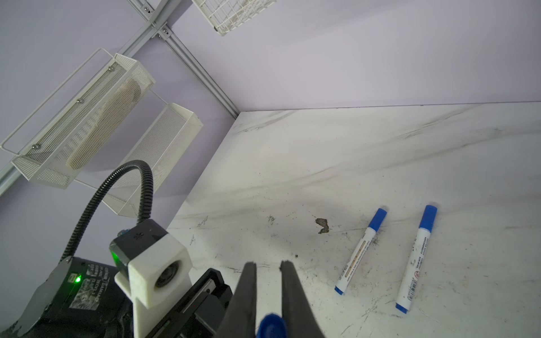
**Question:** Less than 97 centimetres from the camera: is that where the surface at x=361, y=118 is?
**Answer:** yep

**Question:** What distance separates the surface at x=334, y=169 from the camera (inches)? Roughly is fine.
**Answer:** 16 inches

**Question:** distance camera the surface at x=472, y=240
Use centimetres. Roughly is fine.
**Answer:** 24 centimetres

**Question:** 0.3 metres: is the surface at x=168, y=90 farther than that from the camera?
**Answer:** yep

